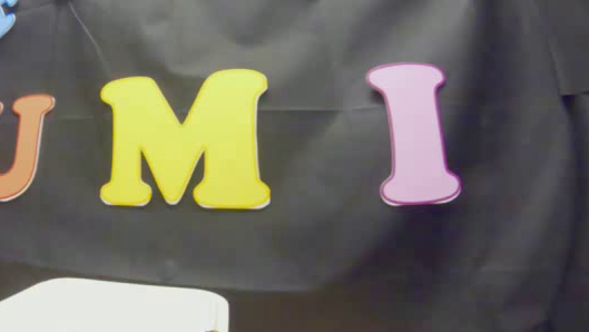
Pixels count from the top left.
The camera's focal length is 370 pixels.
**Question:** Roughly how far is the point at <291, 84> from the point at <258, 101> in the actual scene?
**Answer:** around 78 millimetres

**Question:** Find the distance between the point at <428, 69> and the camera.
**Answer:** around 678 millimetres

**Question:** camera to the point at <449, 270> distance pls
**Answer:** around 668 millimetres

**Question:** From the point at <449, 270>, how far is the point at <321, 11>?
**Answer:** around 656 millimetres

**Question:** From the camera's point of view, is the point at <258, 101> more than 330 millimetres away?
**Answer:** yes

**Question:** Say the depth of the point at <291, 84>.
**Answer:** around 701 millimetres

